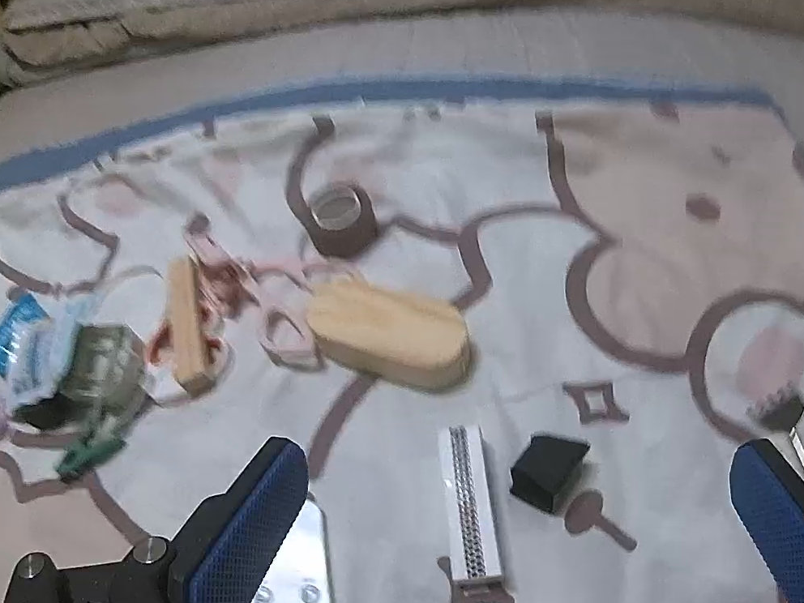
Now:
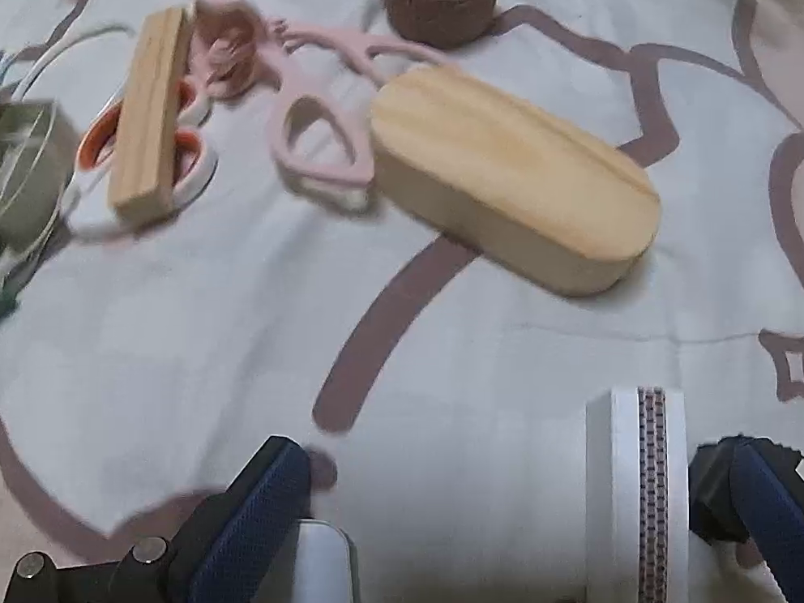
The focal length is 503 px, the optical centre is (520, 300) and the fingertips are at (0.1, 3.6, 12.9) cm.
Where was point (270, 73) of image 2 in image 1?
[251, 296]
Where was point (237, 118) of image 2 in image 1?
[239, 326]
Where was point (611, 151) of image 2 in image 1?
[439, 302]
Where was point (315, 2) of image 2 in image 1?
[268, 242]
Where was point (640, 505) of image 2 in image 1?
[458, 490]
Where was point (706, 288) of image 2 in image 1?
[519, 368]
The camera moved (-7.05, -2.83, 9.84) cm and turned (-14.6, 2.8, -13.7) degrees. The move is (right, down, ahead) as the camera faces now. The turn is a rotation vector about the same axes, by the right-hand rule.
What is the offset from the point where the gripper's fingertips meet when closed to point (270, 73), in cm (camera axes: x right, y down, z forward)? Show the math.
In image 1: (251, 296)
Lens distortion: too large to triangulate
Depth by eye ≈ 13.8 cm
Right of the camera ≈ -8.3 cm
Down from the camera ≈ -7.5 cm
Offset = (right, down, depth) − fingertips = (-8.3, -7.5, 13.8) − (0.1, 3.6, 12.9) = (-8.4, -11.1, 0.9) cm
Between the fingers? no
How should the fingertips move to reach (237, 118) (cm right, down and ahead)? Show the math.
In image 1: (239, 326)
Lens distortion: too large to triangulate
Depth by eye ≈ 13.7 cm
Right of the camera ≈ -9.2 cm
Down from the camera ≈ -5.9 cm
Offset = (right, down, depth) − fingertips = (-9.2, -5.9, 13.7) − (0.1, 3.6, 12.9) = (-9.3, -9.5, 0.8) cm
Between the fingers? no
